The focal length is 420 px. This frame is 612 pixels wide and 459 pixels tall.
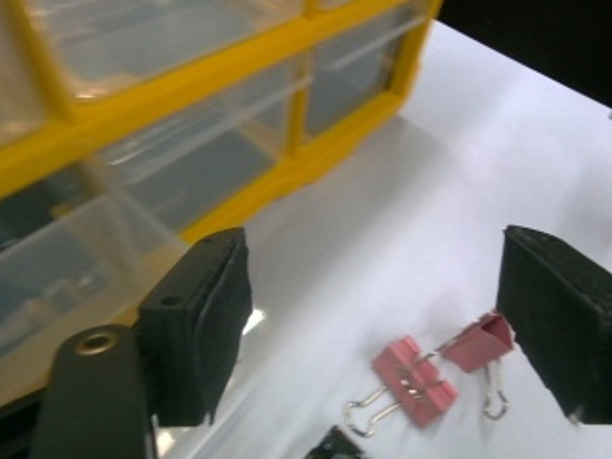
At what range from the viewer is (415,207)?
0.30 meters

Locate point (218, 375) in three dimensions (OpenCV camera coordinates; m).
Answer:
(-0.016, 0.028, 0.080)

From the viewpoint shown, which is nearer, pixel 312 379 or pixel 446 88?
pixel 312 379

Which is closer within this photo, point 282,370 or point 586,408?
point 586,408

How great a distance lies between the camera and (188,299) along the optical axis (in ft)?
0.23

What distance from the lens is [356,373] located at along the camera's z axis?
22.2 centimetres

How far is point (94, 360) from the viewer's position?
0.06 meters

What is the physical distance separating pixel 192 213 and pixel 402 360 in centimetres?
13.8

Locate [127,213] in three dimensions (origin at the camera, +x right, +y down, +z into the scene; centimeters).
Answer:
(-6.5, -0.6, 15.6)

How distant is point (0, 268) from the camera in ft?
0.45

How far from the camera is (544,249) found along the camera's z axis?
83 mm

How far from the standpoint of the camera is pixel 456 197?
0.31m

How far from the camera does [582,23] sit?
719mm

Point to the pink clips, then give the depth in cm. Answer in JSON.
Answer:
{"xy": [412, 381], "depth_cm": 20.7}

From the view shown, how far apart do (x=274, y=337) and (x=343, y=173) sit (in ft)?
0.45

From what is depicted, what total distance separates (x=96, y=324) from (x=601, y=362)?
0.665 feet

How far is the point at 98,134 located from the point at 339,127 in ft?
0.62

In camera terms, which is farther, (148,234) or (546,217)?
(546,217)
